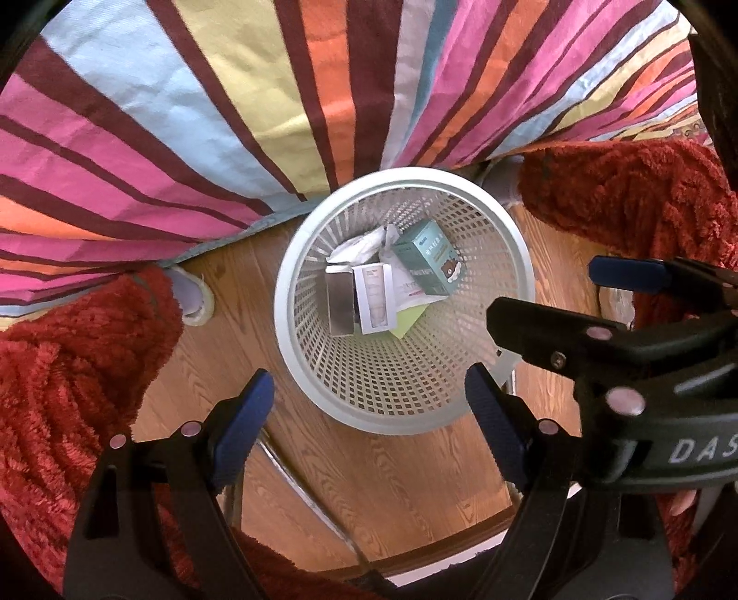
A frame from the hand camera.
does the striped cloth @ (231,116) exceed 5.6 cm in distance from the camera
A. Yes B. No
A. Yes
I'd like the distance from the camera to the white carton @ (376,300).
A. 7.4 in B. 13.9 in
B. 13.9 in
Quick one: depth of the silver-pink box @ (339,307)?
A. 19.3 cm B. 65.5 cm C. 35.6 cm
C. 35.6 cm
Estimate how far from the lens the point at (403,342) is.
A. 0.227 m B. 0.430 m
B. 0.430 m
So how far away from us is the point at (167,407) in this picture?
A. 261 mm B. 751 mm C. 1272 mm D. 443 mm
D. 443 mm
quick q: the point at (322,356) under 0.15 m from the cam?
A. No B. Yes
A. No
